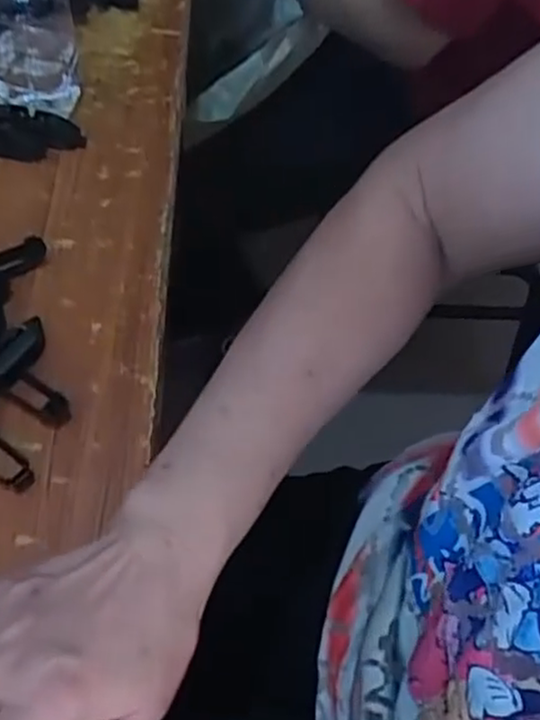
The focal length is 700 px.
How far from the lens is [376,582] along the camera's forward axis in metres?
0.437

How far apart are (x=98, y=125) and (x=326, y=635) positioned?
41.9 cm

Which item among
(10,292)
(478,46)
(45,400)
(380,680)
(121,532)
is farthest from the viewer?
(478,46)

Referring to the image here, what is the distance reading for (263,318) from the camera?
1.191ft

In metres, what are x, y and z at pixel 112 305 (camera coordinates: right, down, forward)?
(-0.104, -0.034, 0.456)

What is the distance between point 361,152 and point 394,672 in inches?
21.14

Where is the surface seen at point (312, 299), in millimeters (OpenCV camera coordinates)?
(20, -29, 360)

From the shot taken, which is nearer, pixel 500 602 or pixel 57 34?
pixel 500 602

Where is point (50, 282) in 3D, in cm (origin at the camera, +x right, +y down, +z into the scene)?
(-14.7, -5.0, 46.2)

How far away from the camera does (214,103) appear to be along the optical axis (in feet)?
2.625

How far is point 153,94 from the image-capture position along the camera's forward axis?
59.1 cm

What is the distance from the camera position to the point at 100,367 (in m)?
0.427

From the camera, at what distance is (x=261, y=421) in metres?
0.338

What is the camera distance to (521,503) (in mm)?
266

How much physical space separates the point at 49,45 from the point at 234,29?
0.453m

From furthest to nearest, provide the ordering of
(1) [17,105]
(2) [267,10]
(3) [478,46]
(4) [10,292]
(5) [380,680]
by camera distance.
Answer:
(2) [267,10] → (3) [478,46] → (1) [17,105] → (4) [10,292] → (5) [380,680]

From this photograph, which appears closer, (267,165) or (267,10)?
(267,165)

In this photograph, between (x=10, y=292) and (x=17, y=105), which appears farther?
(x=17, y=105)

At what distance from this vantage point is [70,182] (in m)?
0.516

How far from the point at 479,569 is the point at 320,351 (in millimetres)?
124

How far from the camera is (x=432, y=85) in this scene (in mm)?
692

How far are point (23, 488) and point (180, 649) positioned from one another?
135 mm

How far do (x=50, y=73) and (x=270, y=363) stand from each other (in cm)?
35.8
